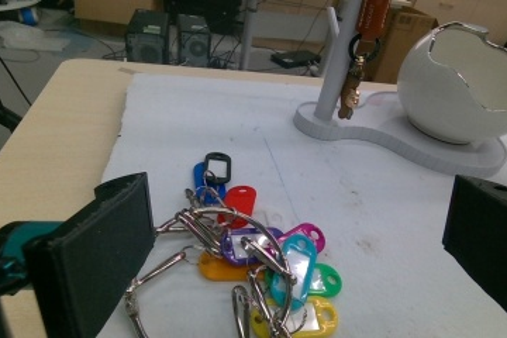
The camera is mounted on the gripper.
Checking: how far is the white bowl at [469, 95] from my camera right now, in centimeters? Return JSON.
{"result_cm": 28.1}
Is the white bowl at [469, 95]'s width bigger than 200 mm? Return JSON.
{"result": false}
